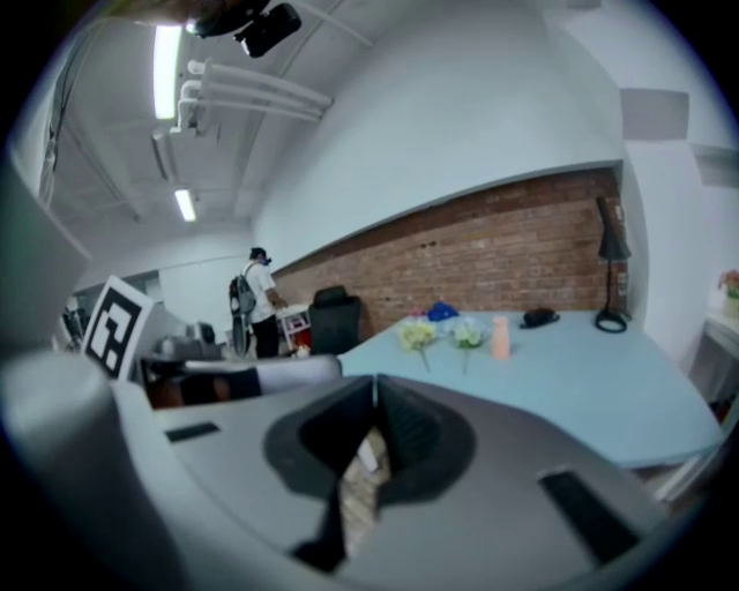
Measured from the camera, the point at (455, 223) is 0.93 m away.
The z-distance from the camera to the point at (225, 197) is 2.70 m.
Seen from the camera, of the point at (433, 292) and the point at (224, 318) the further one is the point at (224, 318).
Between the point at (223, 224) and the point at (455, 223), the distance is 5.08 m.
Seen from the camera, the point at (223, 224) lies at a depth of 3.39 m.
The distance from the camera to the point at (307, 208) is 1.75 m.
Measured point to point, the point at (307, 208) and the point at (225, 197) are 2.74 m apart.
